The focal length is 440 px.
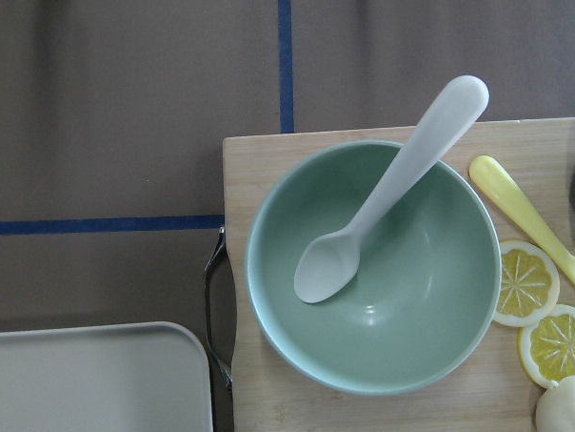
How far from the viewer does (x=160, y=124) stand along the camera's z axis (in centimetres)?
33.3

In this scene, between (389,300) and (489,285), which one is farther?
(389,300)

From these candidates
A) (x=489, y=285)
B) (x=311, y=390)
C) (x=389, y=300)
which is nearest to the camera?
(x=489, y=285)

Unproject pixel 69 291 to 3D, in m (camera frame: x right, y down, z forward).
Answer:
(-0.162, 0.056, 0.328)

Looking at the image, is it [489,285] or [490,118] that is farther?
[490,118]

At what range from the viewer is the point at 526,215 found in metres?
0.31

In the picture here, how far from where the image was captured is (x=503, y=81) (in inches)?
12.93

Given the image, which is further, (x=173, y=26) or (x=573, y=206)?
(x=173, y=26)

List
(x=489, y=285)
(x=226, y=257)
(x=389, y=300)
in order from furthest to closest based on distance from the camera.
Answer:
(x=226, y=257) > (x=389, y=300) > (x=489, y=285)

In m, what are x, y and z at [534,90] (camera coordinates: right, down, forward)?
(0.184, -0.094, 0.327)

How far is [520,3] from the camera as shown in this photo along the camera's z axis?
331 mm

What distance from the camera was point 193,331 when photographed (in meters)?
0.33

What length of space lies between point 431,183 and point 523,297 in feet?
0.40

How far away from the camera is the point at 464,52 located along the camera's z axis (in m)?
0.33

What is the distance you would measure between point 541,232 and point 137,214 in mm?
291

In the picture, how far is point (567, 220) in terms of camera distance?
1.019 feet

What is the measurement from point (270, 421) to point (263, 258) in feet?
0.41

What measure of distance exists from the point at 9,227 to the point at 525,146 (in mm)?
385

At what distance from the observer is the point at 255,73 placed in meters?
0.33

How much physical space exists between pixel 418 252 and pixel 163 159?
7.69 inches

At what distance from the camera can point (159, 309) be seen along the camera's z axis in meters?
0.33

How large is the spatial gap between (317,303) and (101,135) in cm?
20.5

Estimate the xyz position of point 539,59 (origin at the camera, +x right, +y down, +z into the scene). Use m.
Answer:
(0.189, -0.117, 0.329)
